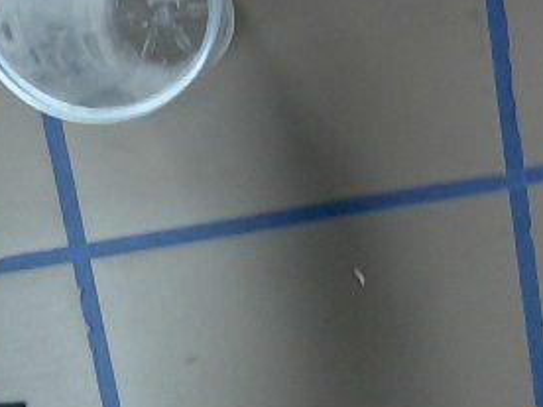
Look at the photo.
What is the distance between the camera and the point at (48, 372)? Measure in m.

approx. 0.508 m

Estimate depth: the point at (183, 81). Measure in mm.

approx. 301 mm

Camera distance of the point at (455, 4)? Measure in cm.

approx. 47.7 cm

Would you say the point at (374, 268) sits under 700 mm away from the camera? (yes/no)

yes

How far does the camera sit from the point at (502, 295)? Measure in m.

approx. 0.507 m

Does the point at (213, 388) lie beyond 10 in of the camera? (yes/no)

yes

